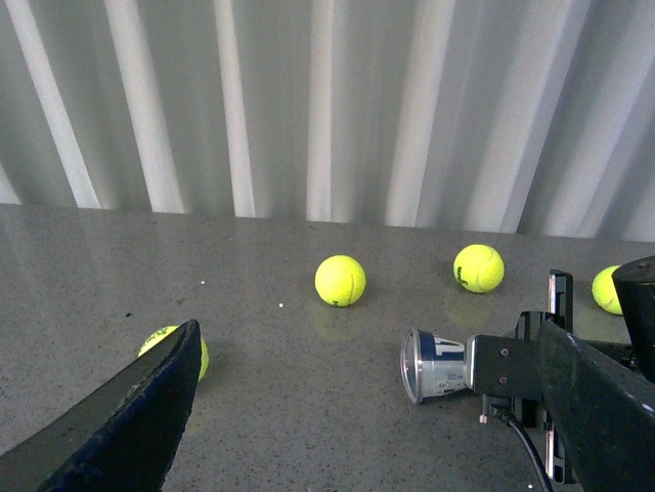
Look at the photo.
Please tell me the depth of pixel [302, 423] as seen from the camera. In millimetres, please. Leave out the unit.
393

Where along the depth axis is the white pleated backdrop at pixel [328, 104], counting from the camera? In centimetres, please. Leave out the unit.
64.2

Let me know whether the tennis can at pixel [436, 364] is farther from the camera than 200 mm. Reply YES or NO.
YES

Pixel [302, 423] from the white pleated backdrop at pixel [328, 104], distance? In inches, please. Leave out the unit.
18.5

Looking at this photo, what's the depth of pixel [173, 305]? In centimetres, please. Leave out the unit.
53.4

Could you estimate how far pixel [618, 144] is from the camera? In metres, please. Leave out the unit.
0.652

